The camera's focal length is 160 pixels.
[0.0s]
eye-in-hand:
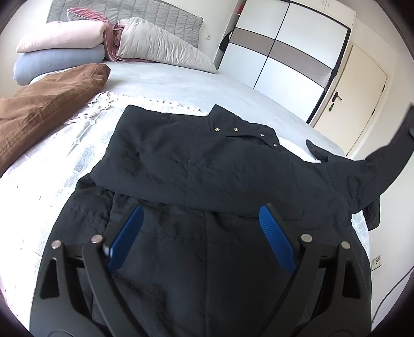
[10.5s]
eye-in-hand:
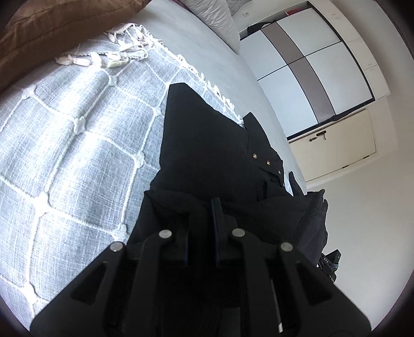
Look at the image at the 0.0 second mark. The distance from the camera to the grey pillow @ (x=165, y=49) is 0.870 metres.
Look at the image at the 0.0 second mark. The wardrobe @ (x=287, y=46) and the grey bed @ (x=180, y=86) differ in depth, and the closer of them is the grey bed.
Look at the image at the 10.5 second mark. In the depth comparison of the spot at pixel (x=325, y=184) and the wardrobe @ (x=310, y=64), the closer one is the wardrobe @ (x=310, y=64).
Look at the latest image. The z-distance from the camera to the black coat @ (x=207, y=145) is 0.159 metres.
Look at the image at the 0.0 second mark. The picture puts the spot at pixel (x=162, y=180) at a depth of 0.185 metres.
